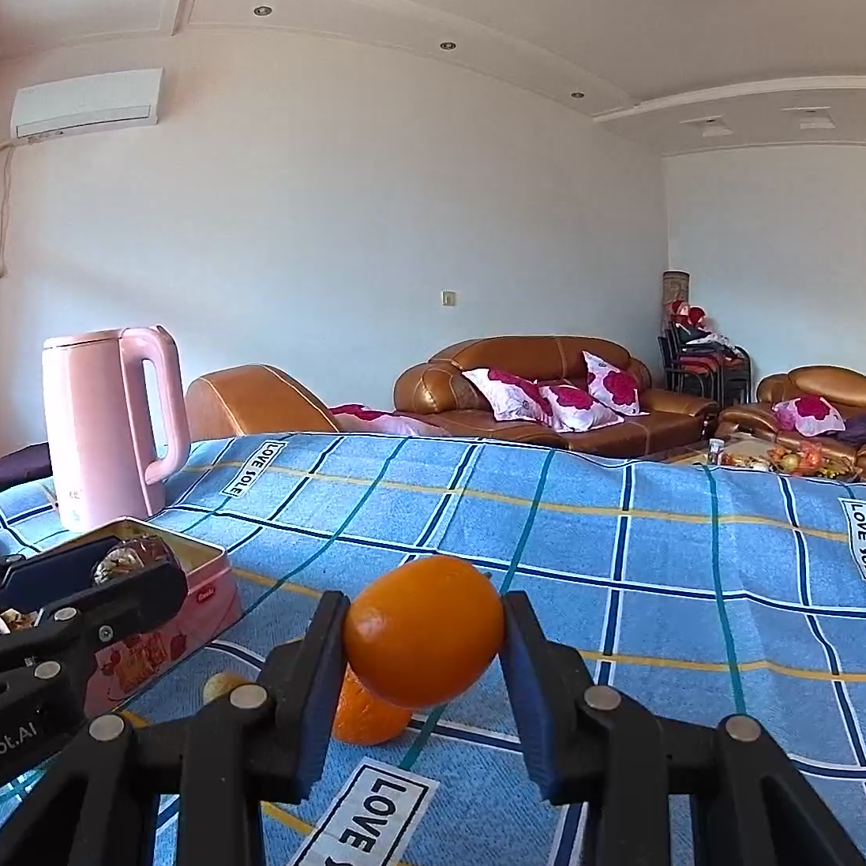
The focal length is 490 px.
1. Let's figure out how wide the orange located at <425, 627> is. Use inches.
1.5 inches
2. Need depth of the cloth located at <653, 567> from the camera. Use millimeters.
329 millimeters
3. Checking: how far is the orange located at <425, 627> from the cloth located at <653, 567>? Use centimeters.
28.8 centimeters
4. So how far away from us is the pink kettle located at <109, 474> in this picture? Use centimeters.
44.3 centimeters
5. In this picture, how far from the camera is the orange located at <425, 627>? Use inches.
4.0 inches
